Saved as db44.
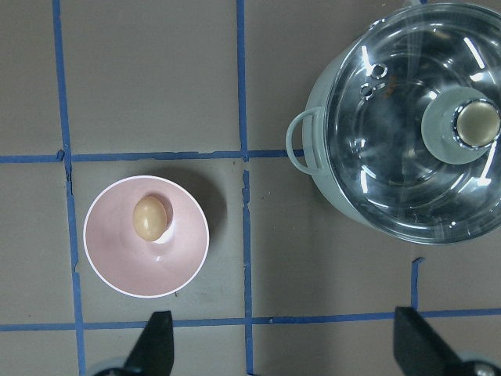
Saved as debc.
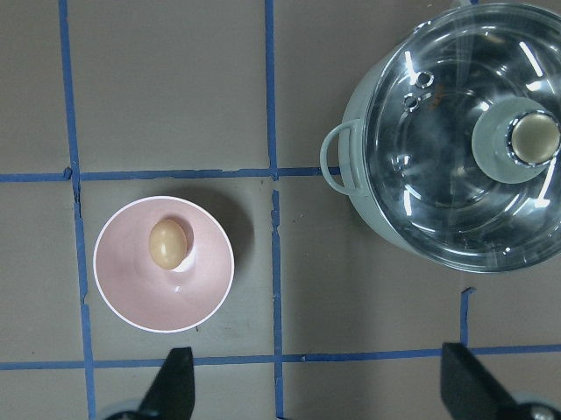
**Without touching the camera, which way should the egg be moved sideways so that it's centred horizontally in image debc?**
Right.

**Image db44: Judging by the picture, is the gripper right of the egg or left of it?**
Right.

